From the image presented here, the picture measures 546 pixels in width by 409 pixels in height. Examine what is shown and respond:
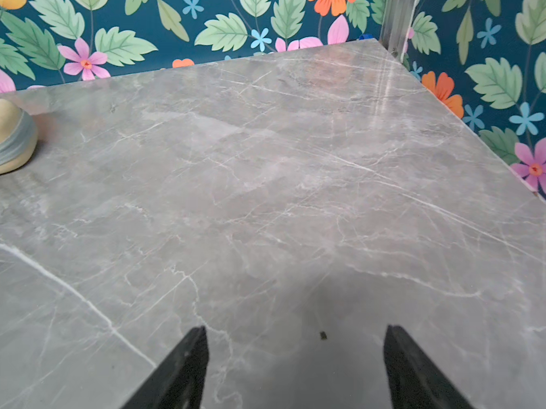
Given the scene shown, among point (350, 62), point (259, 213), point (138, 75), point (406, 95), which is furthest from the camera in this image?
point (138, 75)

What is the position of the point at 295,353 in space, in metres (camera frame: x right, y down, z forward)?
(0.013, 0.079, 0.160)

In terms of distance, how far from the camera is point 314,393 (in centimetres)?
14.8

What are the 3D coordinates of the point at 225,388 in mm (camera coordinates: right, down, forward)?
(-25, 92, 154)

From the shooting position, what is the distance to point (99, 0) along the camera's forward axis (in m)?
0.34

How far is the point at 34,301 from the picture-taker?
0.20 metres

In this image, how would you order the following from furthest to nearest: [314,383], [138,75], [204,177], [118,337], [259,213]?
[138,75], [204,177], [259,213], [118,337], [314,383]

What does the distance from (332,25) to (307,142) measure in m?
0.24

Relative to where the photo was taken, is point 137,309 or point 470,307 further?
point 137,309

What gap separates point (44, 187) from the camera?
259 millimetres

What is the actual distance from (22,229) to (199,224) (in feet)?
0.47

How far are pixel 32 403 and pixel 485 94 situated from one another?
45.3 centimetres

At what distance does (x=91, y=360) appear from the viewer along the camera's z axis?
17.0cm

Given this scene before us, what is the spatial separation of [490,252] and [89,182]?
0.33 metres

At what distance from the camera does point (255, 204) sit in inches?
8.83

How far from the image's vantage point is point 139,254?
0.683ft

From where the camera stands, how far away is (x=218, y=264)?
0.20 metres

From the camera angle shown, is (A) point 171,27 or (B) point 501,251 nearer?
(B) point 501,251

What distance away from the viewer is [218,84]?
0.34 meters

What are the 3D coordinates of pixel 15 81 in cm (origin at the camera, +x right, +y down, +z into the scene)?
(-35.4, -16.0, 39.2)

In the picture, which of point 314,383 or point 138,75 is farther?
point 138,75

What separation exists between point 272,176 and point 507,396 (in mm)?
196

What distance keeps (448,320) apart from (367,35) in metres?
0.40
